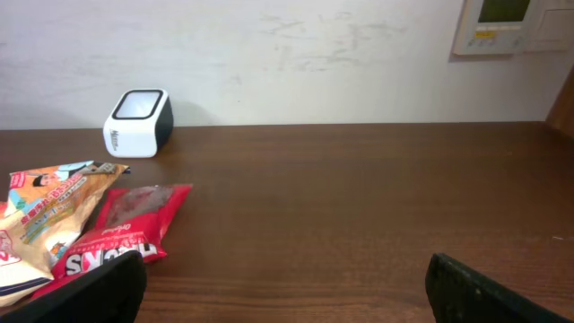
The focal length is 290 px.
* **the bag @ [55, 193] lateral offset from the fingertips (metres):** left 0.245
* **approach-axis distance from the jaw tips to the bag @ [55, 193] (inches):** 7.5
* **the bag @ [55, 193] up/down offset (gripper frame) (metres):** down 0.088
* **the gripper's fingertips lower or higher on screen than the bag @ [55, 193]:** lower
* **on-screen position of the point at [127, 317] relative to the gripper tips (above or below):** below
